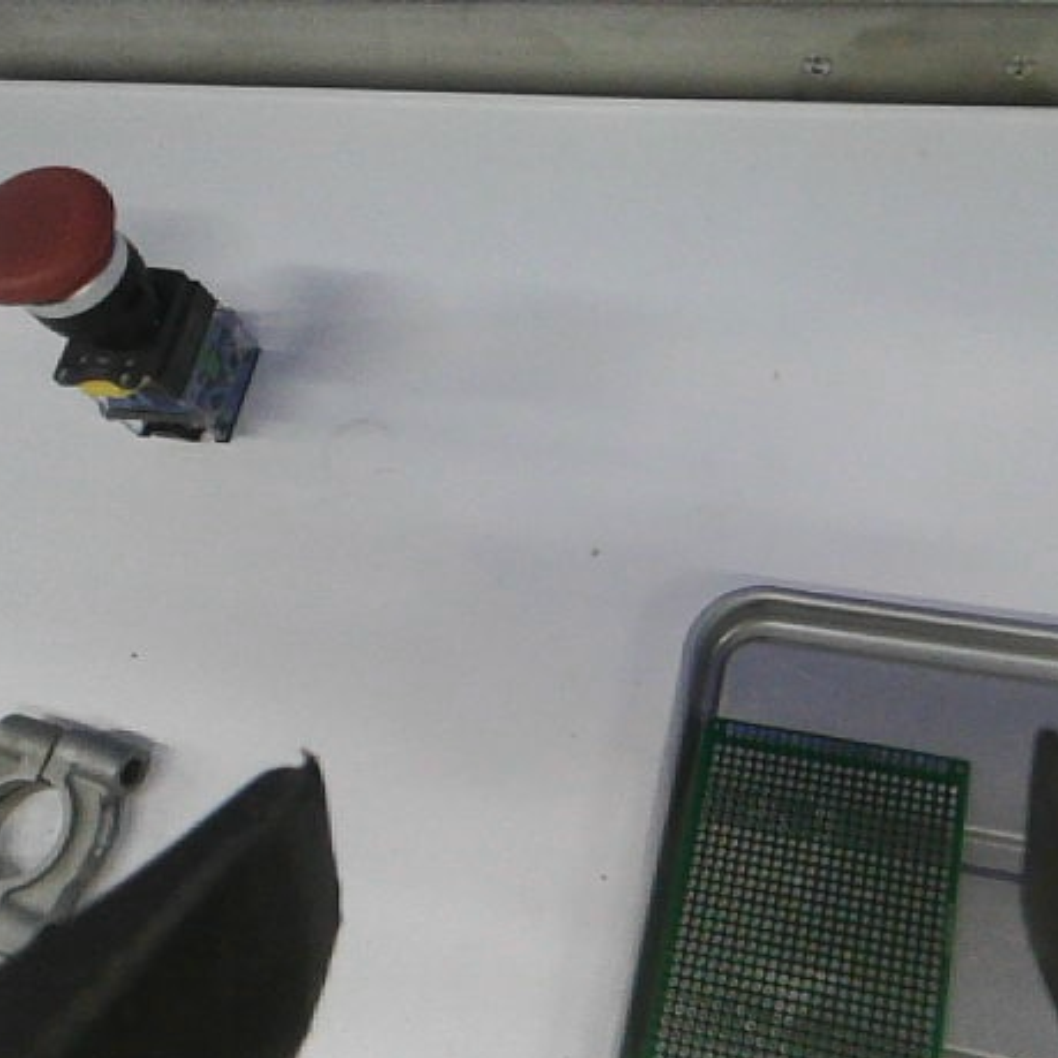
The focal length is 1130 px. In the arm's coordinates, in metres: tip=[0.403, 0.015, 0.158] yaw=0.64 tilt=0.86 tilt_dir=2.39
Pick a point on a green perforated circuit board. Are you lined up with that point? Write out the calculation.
Green perforated circuit board: pixel (814, 911)
Where the gripper would land if it went straight down: (821, 979)
Gap right in the image ≈ 0.000 m
Gap up in the image ≈ 0.014 m
Image right, in the arm's axes = (cos(yaw), sin(yaw)) = (cos(0.64), sin(0.64)) = (0.802, 0.597)
Image up, in the arm's axes = (-sin(yaw), cos(yaw)) = (-0.597, 0.802)
Move = gap right * image right + gap up * image up = 0.000 * (0.802, 0.597) + 0.014 * (-0.597, 0.802) = (-0.008, 0.011) m
Goal = tip + move = (0.403, 0.015) + (-0.008, 0.011) = (0.395, 0.026) m
Length of the move = sqrt((-0.008)^2 + 0.011^2) = 0.014 m
Lined up (within 0.02 m)? 0.014 < 0.02, so yes
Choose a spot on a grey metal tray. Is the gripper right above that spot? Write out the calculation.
Grey metal tray: pixel (1033, 655)
Where the gripper would land if it went straight down: (821, 979)
Gap right in the image ≈ 0.055 m
Gap up in the image ≈ 0.066 m
Image right, in the arm's axes = (cos(yaw), sin(yaw)) = (cos(0.64), sin(0.64)) = (0.802, 0.597)
Image up, in the arm's axes = (-sin(yaw), cos(yaw)) = (-0.597, 0.802)
Move = gap right * image right + gap up * image up = 0.055 * (0.802, 0.597) + 0.066 * (-0.597, 0.802) = (0.005, 0.086) m
Goal = tip + move = (0.403, 0.015) + (0.005, 0.086) = (0.408, 0.101) m
Length of the move = sqrt(0.005^2 + 0.086^2) = 0.086 m
Lined up (within 0.02 m)? 0.086 >= 0.02, so no
